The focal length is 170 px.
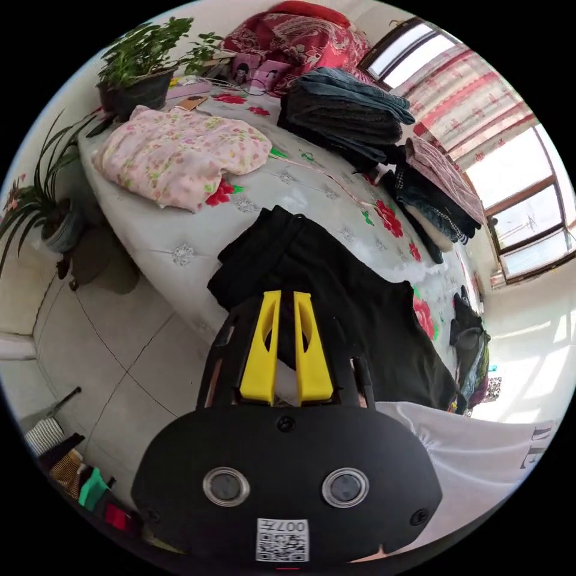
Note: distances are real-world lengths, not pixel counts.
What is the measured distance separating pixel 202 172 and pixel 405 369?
700mm

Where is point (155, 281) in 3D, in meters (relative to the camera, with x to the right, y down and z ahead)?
(-0.252, -0.021, 0.255)

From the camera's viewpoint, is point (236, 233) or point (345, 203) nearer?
point (236, 233)

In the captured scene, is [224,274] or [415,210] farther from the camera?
[415,210]

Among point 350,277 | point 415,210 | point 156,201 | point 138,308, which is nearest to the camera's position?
point 156,201

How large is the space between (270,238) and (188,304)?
181 mm

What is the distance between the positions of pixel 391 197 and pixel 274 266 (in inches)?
30.79

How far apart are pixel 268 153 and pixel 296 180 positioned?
0.373ft

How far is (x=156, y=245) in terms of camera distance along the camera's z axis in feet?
0.802

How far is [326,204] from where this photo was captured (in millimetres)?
448

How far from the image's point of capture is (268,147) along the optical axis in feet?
1.117

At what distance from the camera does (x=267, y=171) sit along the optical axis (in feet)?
1.271

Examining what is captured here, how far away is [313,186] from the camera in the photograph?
44.5 centimetres

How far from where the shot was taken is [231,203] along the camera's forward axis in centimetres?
32.6

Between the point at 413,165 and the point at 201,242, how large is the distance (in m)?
0.769

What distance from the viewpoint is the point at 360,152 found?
1.734ft

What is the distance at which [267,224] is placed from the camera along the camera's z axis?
0.909 ft

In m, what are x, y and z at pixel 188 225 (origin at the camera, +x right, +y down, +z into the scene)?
(-0.193, -0.127, 0.272)

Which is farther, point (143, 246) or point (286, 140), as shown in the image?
point (286, 140)

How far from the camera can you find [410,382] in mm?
409

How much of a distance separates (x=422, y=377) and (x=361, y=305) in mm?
400

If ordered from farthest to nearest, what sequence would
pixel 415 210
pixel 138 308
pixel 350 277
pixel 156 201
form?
pixel 138 308 > pixel 415 210 > pixel 350 277 > pixel 156 201

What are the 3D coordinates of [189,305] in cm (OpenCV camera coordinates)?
(-17.4, 2.2, 26.2)
